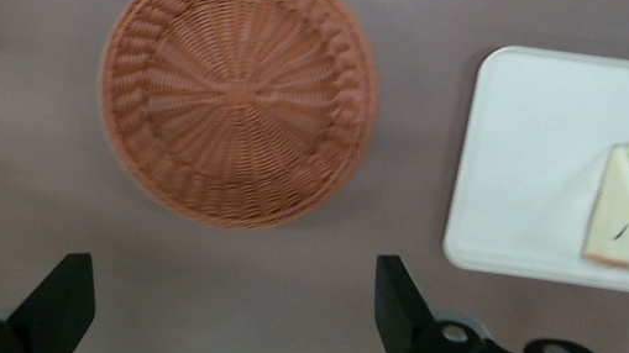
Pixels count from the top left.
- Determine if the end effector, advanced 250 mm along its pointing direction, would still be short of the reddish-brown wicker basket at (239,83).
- yes
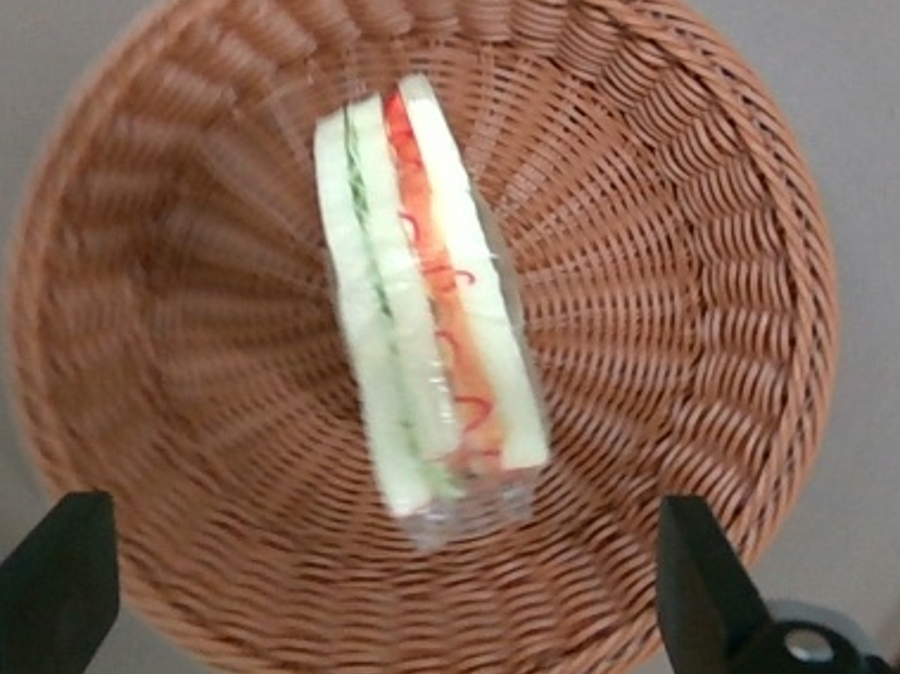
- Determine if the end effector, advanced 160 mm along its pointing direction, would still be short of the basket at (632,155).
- yes
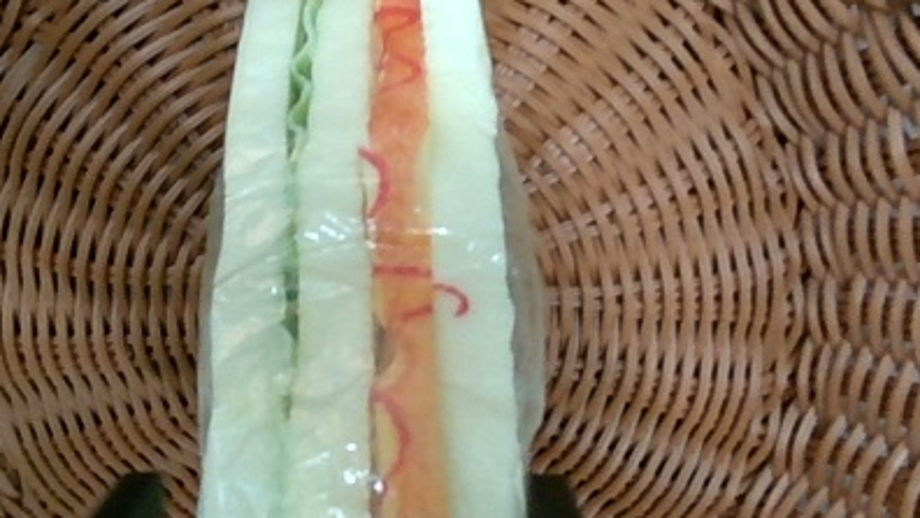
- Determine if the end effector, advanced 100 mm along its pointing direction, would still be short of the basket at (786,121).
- no
